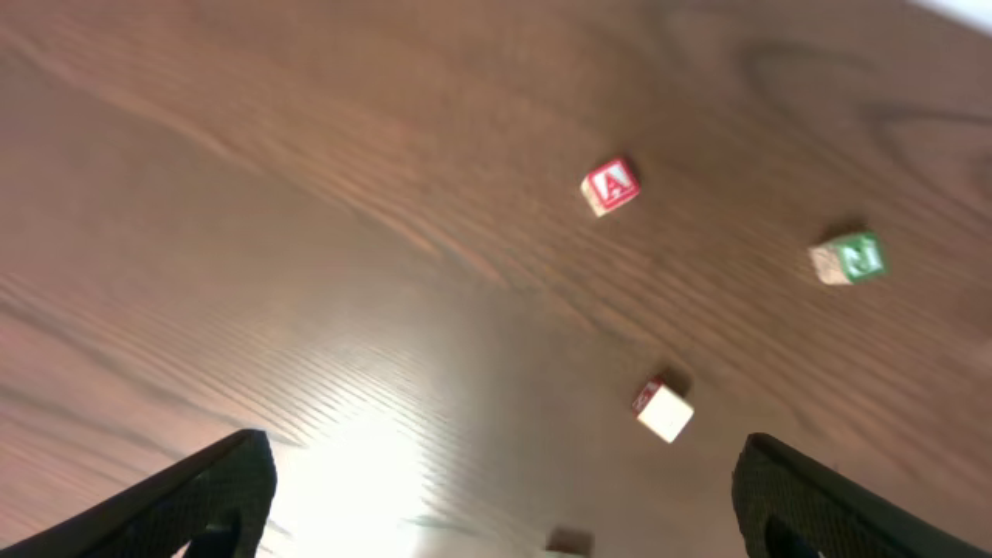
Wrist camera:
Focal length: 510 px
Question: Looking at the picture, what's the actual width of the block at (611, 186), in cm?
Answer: 4 cm

